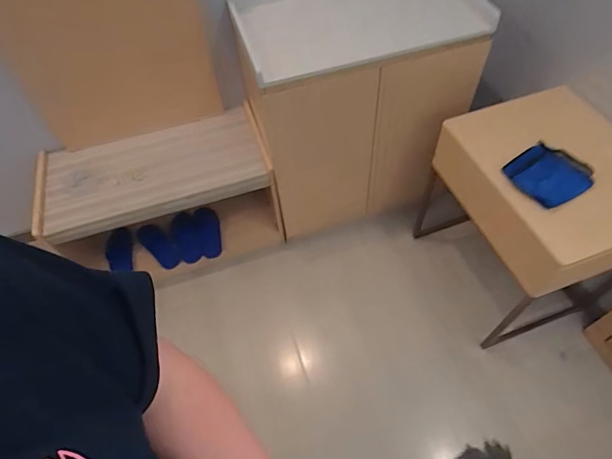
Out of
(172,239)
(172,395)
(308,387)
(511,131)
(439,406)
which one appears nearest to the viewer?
(172,395)

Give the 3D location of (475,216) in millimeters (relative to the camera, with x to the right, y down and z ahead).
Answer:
(474, -36, 1127)

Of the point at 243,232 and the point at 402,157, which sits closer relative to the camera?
the point at 402,157

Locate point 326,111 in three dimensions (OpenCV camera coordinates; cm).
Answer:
(6.3, -37.1, 126.4)

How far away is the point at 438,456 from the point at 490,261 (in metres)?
0.701

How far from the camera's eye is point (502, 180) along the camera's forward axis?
107.7 centimetres

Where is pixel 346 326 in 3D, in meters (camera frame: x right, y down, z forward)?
(0.162, 0.389, 1.608)

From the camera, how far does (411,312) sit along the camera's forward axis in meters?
1.588

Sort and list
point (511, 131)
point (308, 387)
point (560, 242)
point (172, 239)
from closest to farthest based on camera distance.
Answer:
point (560, 242) → point (511, 131) → point (308, 387) → point (172, 239)

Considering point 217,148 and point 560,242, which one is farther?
point 217,148

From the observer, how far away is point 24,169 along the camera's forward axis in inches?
59.96

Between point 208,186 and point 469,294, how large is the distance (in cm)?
104.9

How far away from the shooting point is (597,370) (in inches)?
52.88

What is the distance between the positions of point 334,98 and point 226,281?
84.3 centimetres

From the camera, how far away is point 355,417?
1430 mm

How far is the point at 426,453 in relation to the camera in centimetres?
129.1

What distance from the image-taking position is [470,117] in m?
1.197

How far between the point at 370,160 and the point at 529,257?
2.085 ft

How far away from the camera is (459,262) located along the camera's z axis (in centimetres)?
156.1

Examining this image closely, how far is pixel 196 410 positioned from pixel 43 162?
57.89 inches

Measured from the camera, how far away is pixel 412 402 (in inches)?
55.73

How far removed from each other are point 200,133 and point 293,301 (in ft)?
2.478
